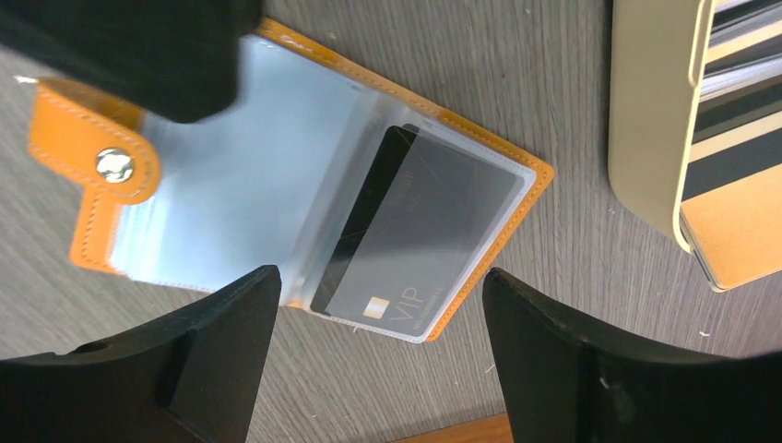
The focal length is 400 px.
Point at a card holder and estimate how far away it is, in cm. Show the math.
Pixel: (335, 182)
Endpoints: (34, 112), (520, 221)
Size in the image = √((520 − 34)² + (221 − 112)²) = 498 px
True size ≈ 17.2 cm
Depth = focal length × true size ÷ size in the image = 400 × 17.2 ÷ 498 = 13.8 cm
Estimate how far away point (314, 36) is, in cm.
12.6
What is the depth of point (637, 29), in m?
0.128
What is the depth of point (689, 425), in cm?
5.3
